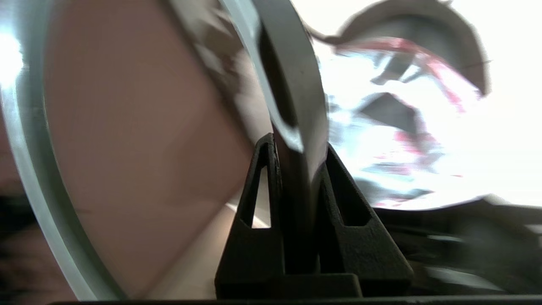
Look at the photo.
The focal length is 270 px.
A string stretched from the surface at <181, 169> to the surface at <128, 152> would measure 15.3 cm.
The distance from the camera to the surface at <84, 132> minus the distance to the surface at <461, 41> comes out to 18.3 cm.
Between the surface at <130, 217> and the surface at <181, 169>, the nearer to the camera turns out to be the surface at <130, 217>.
